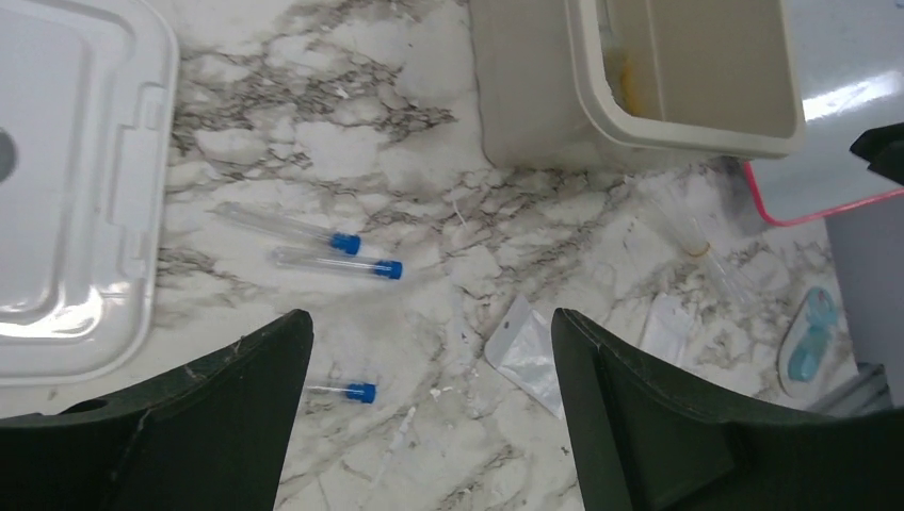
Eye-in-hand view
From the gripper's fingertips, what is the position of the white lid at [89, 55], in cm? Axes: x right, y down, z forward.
(-18.9, -12.9, 9.5)
